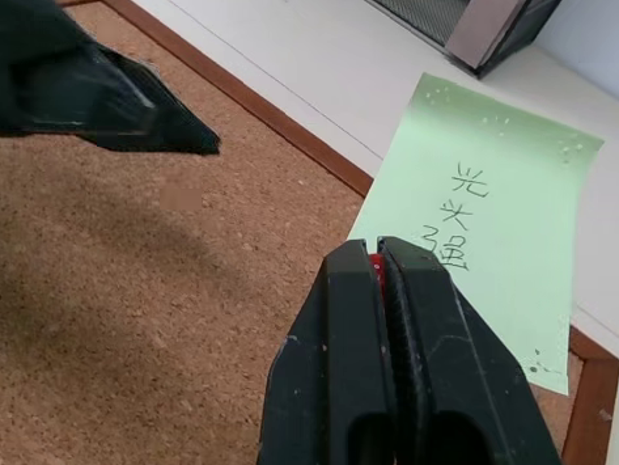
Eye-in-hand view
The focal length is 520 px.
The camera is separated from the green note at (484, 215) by 5.0 inches.
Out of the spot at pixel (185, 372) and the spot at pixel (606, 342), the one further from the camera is the spot at pixel (606, 342).
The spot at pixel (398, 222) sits 4.8 inches from the camera.
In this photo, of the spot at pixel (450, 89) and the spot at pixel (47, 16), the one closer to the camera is the spot at pixel (47, 16).
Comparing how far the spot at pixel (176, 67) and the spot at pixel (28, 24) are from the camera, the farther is the spot at pixel (176, 67).
